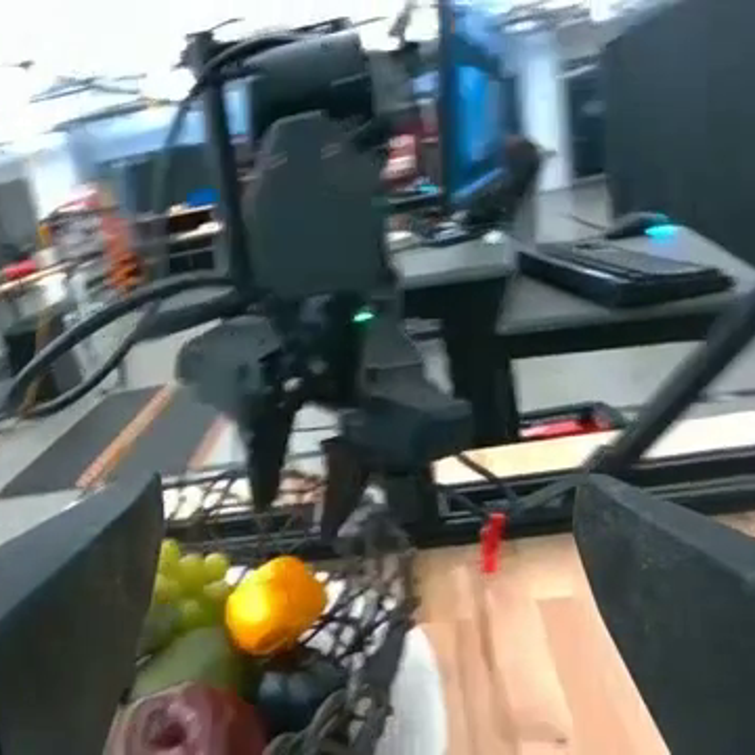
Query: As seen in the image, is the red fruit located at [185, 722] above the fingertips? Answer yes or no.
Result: no
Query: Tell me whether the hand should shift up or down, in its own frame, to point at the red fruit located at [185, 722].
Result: down
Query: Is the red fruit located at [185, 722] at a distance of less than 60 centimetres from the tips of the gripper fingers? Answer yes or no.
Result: yes
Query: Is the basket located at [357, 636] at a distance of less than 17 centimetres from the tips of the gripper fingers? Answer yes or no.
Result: no
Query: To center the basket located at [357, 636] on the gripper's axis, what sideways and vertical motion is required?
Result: right: 1.9 centimetres, then down: 24.1 centimetres
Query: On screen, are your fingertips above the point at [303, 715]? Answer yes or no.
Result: yes
